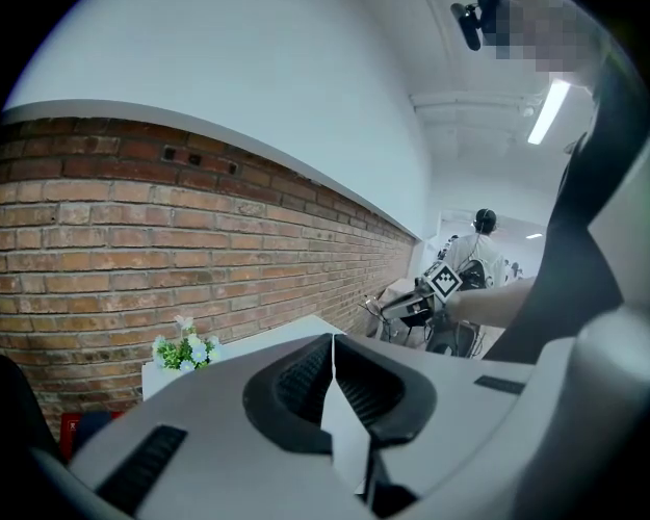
* **camera distance difference pixel (x=359, y=179) vs pixel (x=290, y=139):** 11.8 inches
* **camera distance difference pixel (x=275, y=118) vs pixel (x=452, y=315):** 2.1 inches
* **camera distance difference pixel (x=455, y=185) vs pixel (x=249, y=297):** 64.2 inches
* **pixel (x=214, y=155) distance from lens:** 14.5 inches
* **straight-line distance pixel (x=290, y=139) to pixel (x=452, y=315):** 25.1 inches
